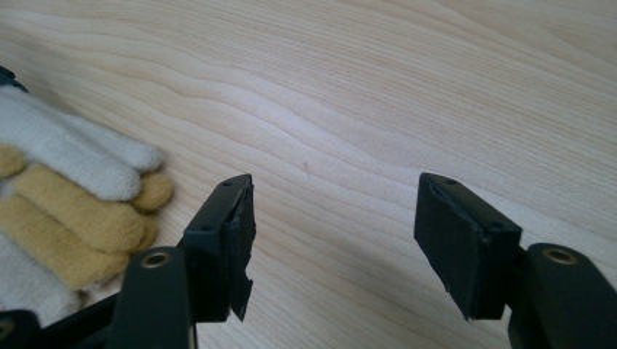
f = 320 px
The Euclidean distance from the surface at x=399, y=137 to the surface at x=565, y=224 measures 8 cm.
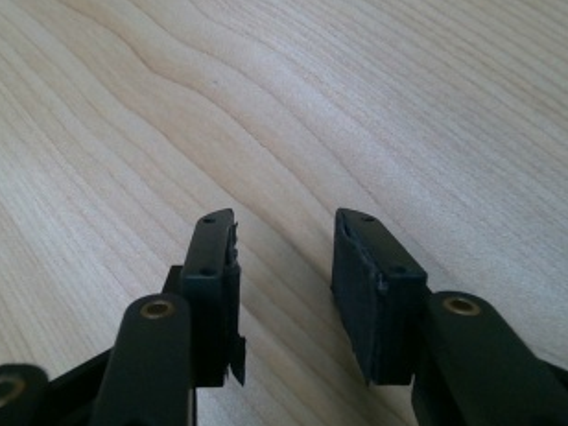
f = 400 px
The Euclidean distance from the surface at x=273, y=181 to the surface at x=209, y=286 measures 6 cm.
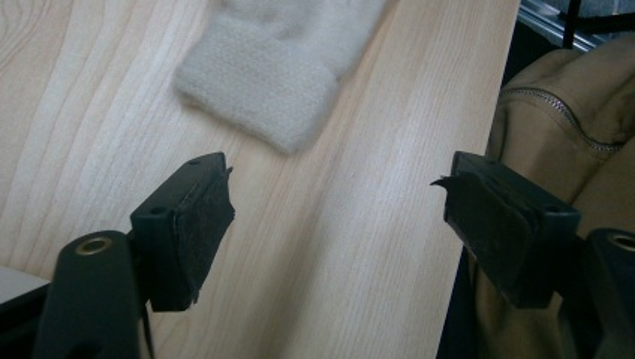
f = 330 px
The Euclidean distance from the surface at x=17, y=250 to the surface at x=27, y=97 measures 8 cm.
